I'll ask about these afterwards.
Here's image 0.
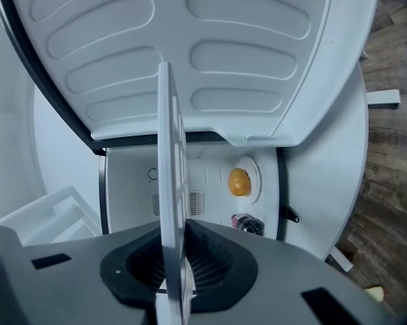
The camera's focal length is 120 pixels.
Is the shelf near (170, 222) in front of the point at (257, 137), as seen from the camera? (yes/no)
yes

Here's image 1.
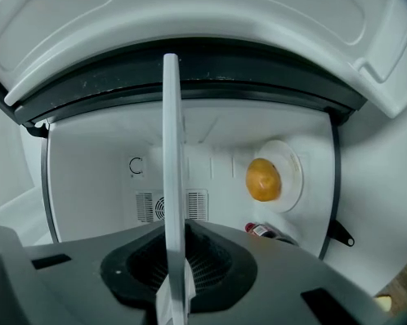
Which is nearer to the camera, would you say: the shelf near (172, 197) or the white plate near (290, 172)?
the shelf

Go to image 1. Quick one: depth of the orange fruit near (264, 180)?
10 in

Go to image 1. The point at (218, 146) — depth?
13 in

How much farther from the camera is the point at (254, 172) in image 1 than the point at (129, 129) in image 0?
3 in

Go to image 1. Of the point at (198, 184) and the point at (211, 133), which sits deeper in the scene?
the point at (198, 184)

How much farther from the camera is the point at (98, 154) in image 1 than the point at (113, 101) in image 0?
3 in

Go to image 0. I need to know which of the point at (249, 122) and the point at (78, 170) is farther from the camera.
the point at (78, 170)

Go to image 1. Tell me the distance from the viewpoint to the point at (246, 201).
14 in

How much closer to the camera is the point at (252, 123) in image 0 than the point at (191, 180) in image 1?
5 in

